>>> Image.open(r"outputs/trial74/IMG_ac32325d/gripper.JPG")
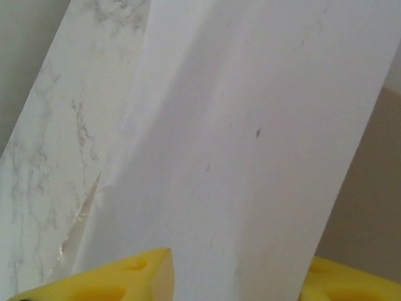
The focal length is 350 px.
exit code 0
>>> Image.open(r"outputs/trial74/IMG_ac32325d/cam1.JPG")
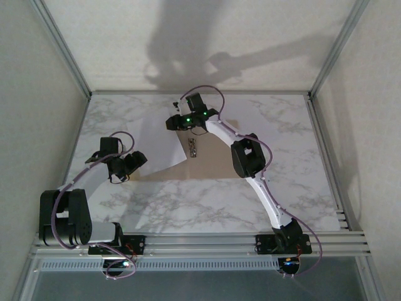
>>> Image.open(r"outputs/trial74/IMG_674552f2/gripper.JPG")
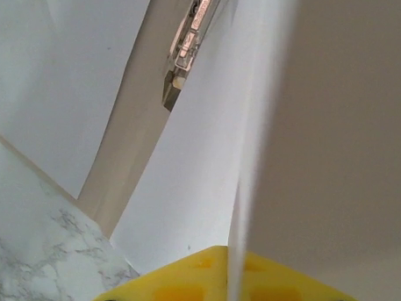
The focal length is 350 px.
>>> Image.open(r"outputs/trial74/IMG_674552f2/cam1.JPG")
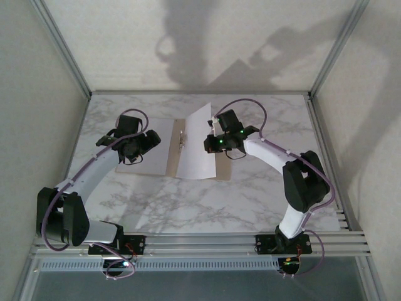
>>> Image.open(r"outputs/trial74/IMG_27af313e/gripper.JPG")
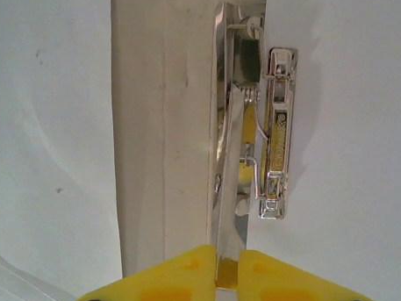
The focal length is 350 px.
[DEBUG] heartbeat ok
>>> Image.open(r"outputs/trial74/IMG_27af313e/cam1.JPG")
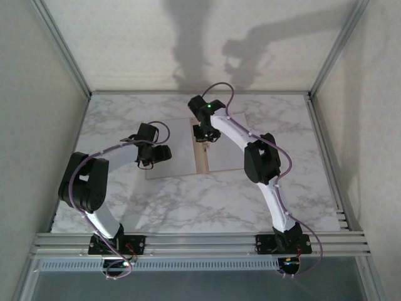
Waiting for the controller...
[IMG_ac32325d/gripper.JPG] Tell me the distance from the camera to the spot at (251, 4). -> The depth is 6.8 in.
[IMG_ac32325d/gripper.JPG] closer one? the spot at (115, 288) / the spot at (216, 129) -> The spot at (115, 288) is nearer the lens.
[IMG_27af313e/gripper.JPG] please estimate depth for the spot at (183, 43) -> The depth is 5.2 in.
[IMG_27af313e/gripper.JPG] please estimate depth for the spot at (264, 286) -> It's 2.8 in away.
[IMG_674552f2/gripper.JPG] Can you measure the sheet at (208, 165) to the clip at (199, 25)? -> I get 3.4 in.
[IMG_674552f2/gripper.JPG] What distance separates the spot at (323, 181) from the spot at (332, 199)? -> I'd say 0.4 in.
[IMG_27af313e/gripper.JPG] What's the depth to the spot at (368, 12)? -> About 4.7 in.
